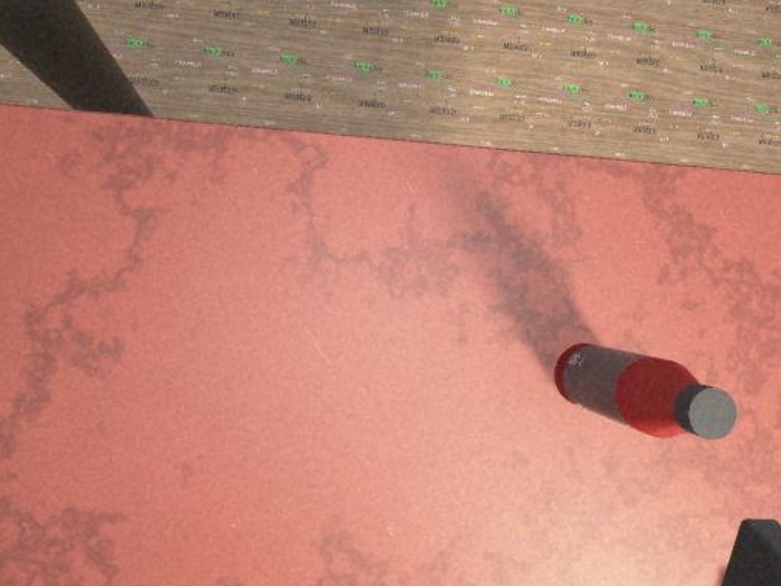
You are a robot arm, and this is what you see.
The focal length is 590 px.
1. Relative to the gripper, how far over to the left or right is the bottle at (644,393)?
20.1 centimeters right.
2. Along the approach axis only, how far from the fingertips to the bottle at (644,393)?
Roughly 25.9 centimeters.
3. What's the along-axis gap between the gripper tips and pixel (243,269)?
Roughly 36.2 centimeters.
